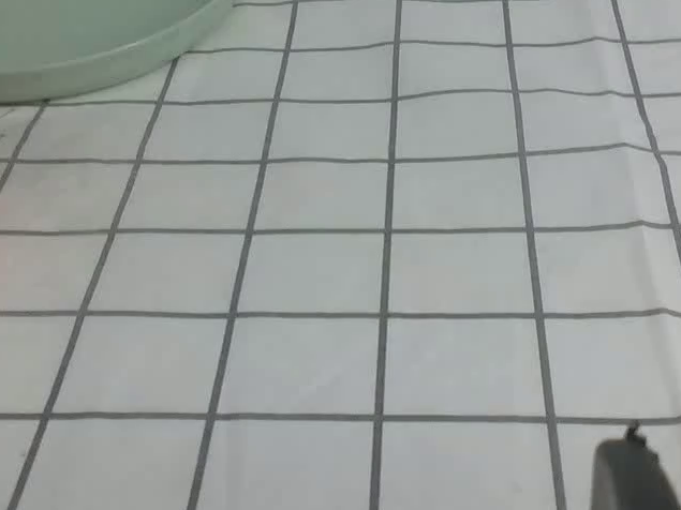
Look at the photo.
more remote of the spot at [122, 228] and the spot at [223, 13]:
the spot at [223, 13]
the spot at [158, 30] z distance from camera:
41 centimeters
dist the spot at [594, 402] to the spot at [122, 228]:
17 centimeters
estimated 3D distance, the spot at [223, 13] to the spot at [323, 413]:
23 centimeters
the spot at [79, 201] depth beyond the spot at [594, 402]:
9 centimeters
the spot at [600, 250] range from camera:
31 centimeters
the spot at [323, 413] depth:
27 centimeters
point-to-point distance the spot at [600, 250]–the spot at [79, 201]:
18 centimeters
